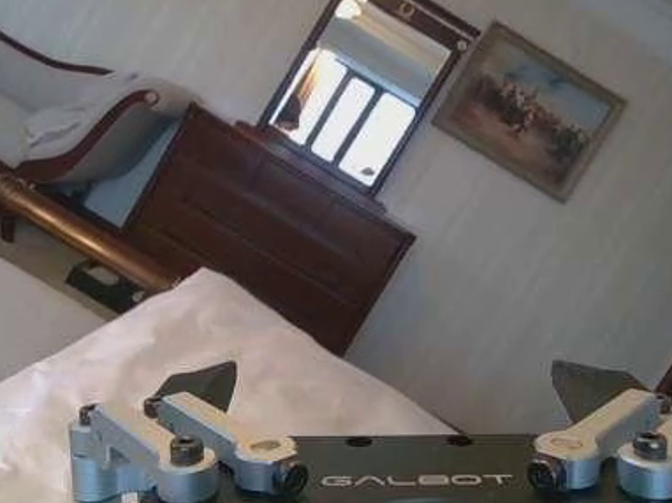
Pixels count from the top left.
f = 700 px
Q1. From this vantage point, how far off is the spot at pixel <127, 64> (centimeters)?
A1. 340.5 cm

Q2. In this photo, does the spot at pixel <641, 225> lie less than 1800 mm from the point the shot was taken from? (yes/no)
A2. no

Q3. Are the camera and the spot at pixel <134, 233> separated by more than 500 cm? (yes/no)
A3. no

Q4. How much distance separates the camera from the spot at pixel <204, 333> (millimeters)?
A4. 1302 mm

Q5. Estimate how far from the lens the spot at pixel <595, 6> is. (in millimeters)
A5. 3323 mm

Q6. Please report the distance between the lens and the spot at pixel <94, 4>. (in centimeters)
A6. 336.8 cm

